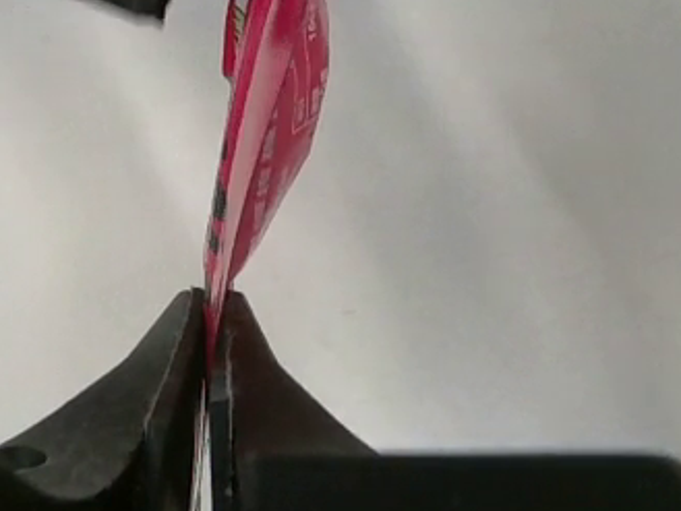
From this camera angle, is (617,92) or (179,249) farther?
(179,249)

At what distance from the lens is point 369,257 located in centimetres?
35.2

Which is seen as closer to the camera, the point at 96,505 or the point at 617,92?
the point at 96,505

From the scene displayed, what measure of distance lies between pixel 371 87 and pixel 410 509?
0.34 m

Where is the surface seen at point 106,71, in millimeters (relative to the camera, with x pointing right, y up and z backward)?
(-125, 98, -419)

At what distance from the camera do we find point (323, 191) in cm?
36.4

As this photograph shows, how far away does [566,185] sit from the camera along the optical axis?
0.33m

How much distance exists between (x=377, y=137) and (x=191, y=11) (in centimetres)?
12.6

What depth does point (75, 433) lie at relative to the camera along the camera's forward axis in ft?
0.27

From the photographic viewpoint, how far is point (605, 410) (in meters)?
0.31

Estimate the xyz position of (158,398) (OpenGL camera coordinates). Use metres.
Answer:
(-0.021, -0.017, -0.093)

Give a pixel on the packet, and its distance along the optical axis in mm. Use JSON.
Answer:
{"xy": [276, 85], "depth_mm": 134}

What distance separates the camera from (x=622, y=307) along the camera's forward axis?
31.4cm

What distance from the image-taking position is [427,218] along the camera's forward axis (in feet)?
1.13

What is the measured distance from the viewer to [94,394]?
9.4 centimetres

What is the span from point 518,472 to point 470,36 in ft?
1.10

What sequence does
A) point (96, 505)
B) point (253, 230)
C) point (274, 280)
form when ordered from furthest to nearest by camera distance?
1. point (274, 280)
2. point (253, 230)
3. point (96, 505)

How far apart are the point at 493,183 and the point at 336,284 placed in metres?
0.08
